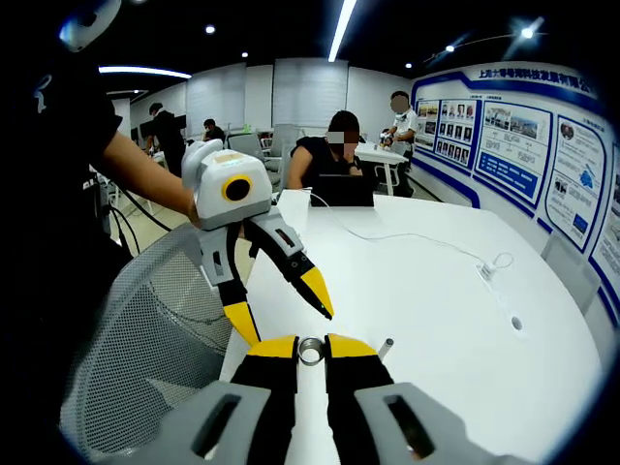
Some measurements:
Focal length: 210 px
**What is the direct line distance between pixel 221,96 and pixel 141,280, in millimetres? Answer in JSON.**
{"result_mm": 5164}

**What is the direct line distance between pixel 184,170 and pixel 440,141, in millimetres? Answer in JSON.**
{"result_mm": 3879}

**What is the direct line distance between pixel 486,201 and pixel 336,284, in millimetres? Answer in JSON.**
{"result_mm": 2703}

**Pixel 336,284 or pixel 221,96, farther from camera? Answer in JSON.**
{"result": "pixel 221,96"}

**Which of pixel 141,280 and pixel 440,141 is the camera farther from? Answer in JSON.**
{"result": "pixel 440,141"}

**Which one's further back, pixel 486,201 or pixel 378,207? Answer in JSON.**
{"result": "pixel 486,201"}

